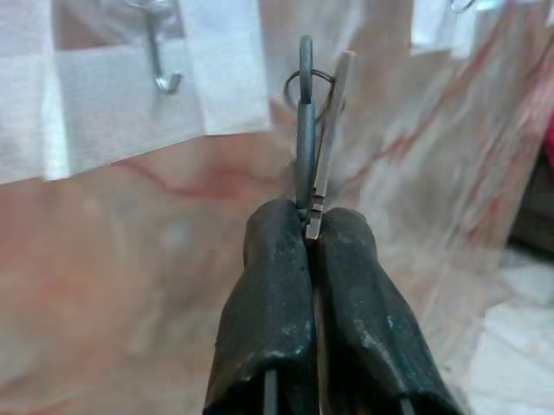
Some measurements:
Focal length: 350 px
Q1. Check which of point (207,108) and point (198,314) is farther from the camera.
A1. Point (198,314).

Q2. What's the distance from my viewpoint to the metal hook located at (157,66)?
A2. Approx. 12.2 cm.

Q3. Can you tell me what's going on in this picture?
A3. A dark two-fingered gripper is holding up thin metal pieces with a ring, in front of a marbled, reddish-brown surface with metal hooks on it.

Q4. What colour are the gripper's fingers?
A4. They are black.

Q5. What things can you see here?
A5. Gripper fingers, thin metal pieces, a ring, metal hooks, whitish patches, a marbled surface.

